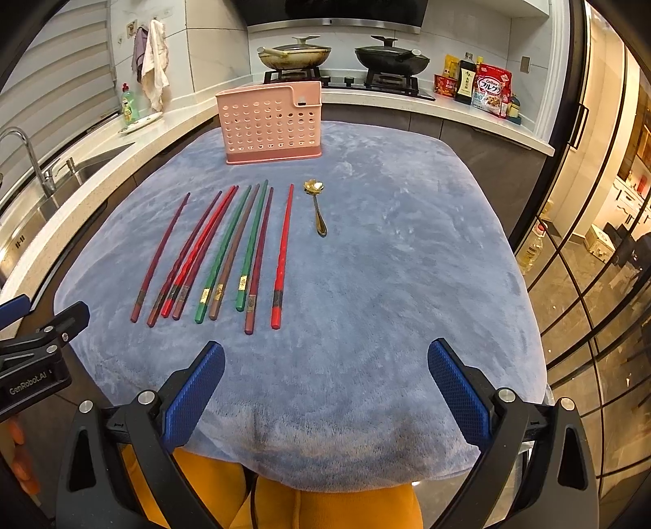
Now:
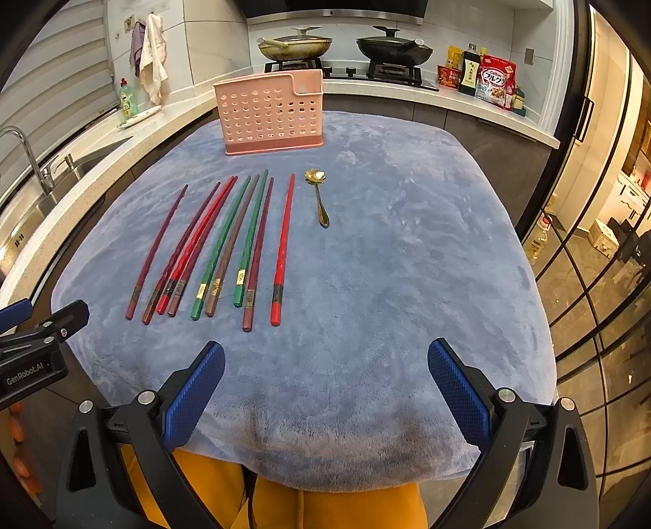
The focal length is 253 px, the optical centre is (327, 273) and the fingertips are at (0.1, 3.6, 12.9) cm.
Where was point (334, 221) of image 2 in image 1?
[331, 230]
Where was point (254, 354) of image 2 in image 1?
[254, 355]
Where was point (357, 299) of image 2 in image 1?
[353, 303]
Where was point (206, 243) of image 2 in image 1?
[209, 250]
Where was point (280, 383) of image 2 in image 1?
[280, 382]
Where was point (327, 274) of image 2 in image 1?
[324, 279]
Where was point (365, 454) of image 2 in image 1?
[360, 452]
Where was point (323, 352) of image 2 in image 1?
[320, 353]
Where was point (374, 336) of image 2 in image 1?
[369, 338]
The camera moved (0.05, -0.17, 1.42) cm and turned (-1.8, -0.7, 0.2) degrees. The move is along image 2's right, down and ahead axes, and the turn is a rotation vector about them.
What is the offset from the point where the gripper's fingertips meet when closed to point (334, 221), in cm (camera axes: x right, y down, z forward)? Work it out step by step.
In image 1: (331, 230)
Lens distortion: small
Corrected for the turn = (331, 230) rotated by (1.8, 0.7, -0.2) degrees = (334, 222)
Disparity in y = 222 - 221 = 1 px, too small to triangulate
Depth by eye ≈ 29.0 cm
Right of the camera = (x - centre x) · depth / focal length = (334 - 327) · 29.0 / 253 = 0.8 cm
Down from the camera = (y - centre y) · depth / focal length = (221 - 273) · 29.0 / 253 = -6.0 cm
Offset = (right, down, depth) - fingertips = (0.8, -6.0, 29.0) - (0.1, 3.6, 12.9) = (0.7, -9.6, 16.1) cm
Would closing now pinch that exact spot? no
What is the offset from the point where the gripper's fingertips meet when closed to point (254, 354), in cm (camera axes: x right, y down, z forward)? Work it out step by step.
In image 1: (254, 355)
Lens distortion: small
Corrected for the turn = (254, 355) rotated by (1.8, 0.7, -0.2) degrees = (258, 346)
Disparity in y = 346 - 354 = -8 px, too small to triangulate
Depth by eye ≈ 19.2 cm
Right of the camera ≈ -5.9 cm
Down from the camera ≈ 6.6 cm
Offset = (right, down, depth) - fingertips = (-5.9, 6.6, 19.2) - (0.1, 3.6, 12.9) = (-6.0, 3.0, 6.3) cm
Would closing now pinch that exact spot? no
